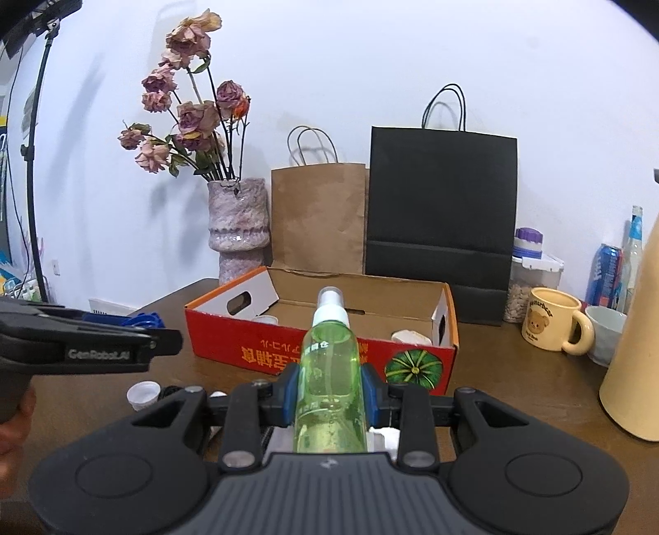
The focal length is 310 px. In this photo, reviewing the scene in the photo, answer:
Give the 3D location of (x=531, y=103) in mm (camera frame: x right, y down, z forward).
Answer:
(413, -397, 430)

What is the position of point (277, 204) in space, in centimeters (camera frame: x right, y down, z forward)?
(-11.3, -19.8, 62.5)

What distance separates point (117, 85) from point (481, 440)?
1283 millimetres

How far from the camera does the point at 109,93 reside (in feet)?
2.316

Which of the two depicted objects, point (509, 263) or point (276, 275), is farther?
point (276, 275)

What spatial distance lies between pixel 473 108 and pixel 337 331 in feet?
1.948

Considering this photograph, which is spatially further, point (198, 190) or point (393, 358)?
point (198, 190)

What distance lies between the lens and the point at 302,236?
0.606 meters

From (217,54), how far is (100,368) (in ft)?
2.755

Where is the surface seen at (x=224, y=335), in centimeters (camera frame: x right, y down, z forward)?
(-12.9, 4.6, 35.8)

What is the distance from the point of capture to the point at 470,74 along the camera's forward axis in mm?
452

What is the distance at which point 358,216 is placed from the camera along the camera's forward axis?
564 mm

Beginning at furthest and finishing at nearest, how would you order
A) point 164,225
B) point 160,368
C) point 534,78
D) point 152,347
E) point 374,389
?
point 164,225 > point 534,78 > point 160,368 > point 152,347 > point 374,389

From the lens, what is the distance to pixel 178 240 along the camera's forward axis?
795 millimetres

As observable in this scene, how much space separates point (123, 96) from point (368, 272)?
1025 mm

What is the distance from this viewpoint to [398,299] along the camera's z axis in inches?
20.26

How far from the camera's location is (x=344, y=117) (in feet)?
1.847

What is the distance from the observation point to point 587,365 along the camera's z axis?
0.337 m

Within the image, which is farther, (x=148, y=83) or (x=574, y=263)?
(x=574, y=263)

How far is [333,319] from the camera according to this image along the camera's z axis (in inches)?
5.75

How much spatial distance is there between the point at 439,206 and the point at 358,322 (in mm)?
236

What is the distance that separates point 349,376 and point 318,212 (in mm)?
507

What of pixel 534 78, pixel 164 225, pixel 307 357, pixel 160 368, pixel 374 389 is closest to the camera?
pixel 374 389
